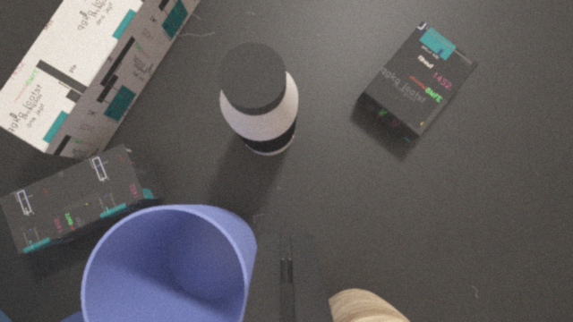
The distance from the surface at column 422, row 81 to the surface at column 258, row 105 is 146 millimetres.
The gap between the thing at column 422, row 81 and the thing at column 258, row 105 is 52 millimetres.
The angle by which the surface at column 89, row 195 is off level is 0°.
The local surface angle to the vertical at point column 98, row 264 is 0°.
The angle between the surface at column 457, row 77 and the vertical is 90°.
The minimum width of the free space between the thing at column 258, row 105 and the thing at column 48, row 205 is 73 millimetres.
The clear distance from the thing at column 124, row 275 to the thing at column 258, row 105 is 44 millimetres.
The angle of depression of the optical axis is 84°.
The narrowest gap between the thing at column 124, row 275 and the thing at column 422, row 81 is 125 millimetres.
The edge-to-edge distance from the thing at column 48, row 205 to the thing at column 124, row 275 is 20 millimetres.
